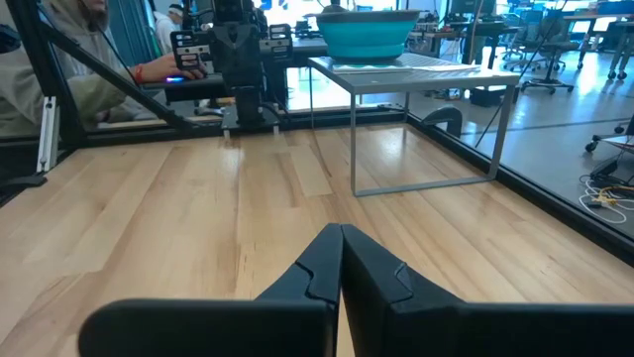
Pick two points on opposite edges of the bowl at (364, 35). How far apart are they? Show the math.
Actual size ≈ 13.8 cm
Opposite edges: (324, 38), (407, 36)
Size in pixels = √((407 - 324)² + (38 - 36)²) = 83 px
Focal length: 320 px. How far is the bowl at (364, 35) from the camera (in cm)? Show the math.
Distance = focal length · actual size / size in pixels = 320 · 13.8 / 83 = 53.2 cm
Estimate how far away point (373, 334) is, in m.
0.066
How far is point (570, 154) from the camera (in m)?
2.696
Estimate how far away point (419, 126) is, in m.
0.704
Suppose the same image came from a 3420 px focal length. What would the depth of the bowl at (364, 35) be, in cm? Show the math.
Distance = focal length · actual size / size in pixels = 3420 · 13.8 / 83 = 568.6 cm
